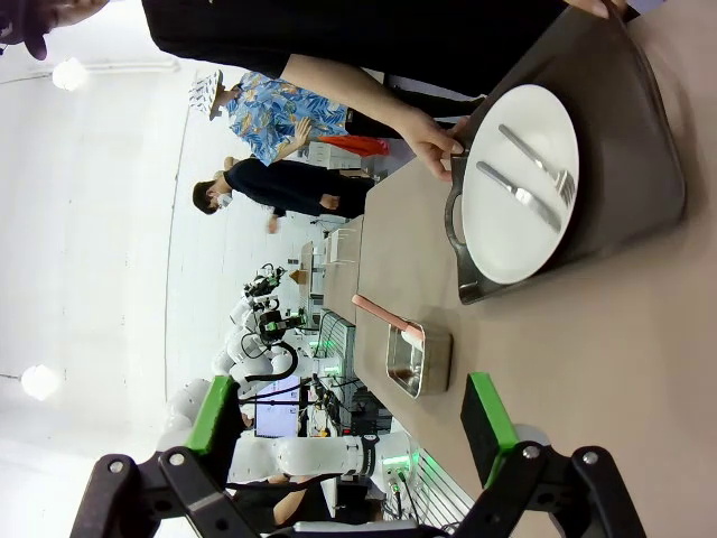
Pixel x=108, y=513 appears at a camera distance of 68 millimetres.
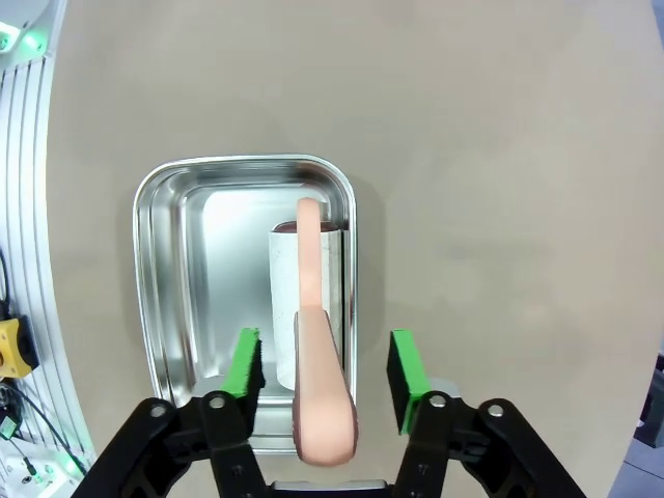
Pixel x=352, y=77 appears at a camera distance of 243 millimetres.
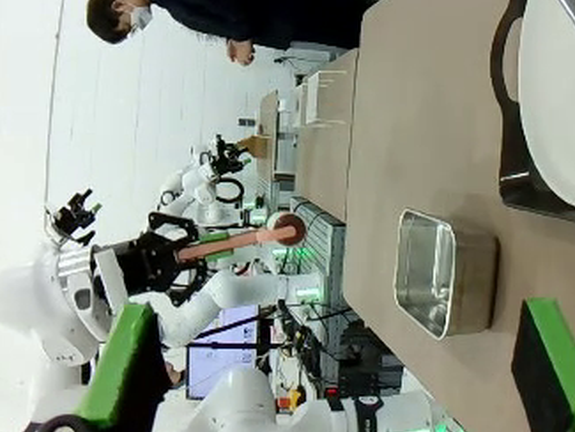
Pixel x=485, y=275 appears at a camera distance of 637 millimetres.
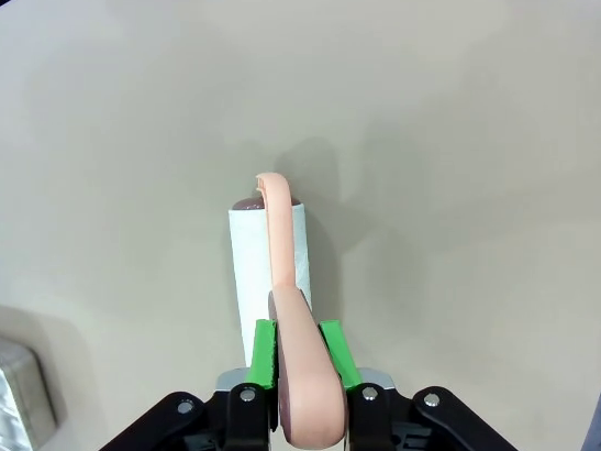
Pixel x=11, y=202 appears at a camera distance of 317 millimetres.
